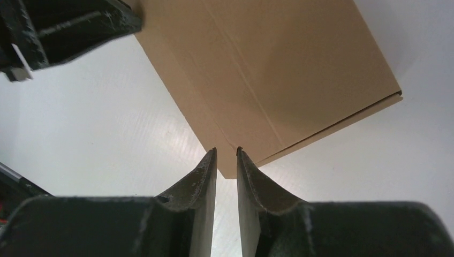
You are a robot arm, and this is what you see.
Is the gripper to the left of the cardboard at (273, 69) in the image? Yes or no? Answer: Yes
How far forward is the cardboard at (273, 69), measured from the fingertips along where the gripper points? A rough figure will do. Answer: 3 in
